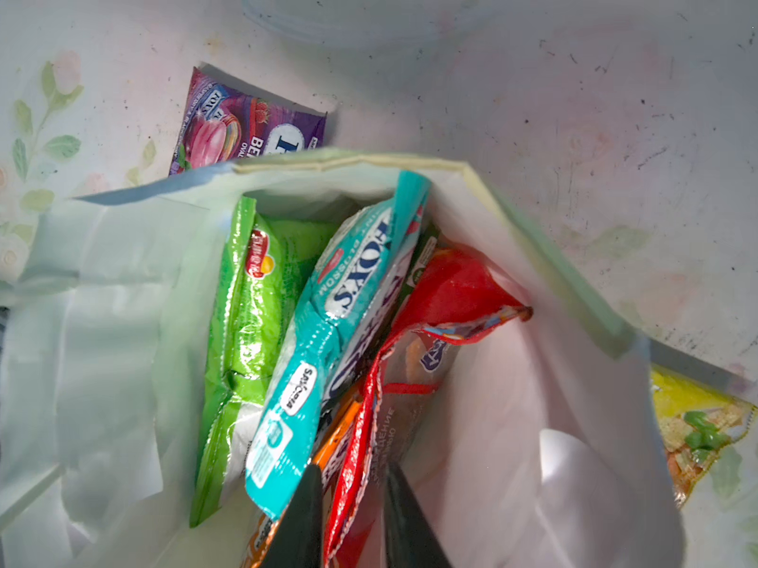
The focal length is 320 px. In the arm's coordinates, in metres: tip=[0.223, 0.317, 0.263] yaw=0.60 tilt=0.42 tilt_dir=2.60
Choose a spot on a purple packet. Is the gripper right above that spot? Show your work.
Purple packet: pixel (234, 125)
Spot straight below the gripper: (389, 326)
Offset right in the image ≈ -0.155 m
Offset up in the image ≈ 0.190 m
Image right, in the arm's axes = (cos(yaw), sin(yaw)) = (cos(0.60), sin(0.60)) = (0.825, 0.565)
Image up, in the arm's axes = (-sin(yaw), cos(yaw)) = (-0.565, 0.825)
Move = offset right * image right + offset up * image up = -0.155 * (0.825, 0.565) + 0.190 * (-0.565, 0.825) = (-0.235, 0.069) m
Goal = tip + move = (0.223, 0.317) + (-0.235, 0.069) = (-0.012, 0.386) m
Length of the move = sqrt((-0.235)^2 + 0.069^2) = 0.245 m
Lined up (within 0.02 m)? 0.245 >= 0.02, so no
